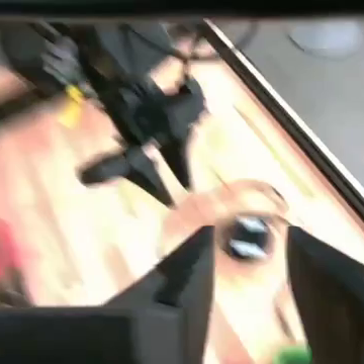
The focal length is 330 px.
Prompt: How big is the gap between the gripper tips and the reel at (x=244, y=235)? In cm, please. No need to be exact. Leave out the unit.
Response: 45

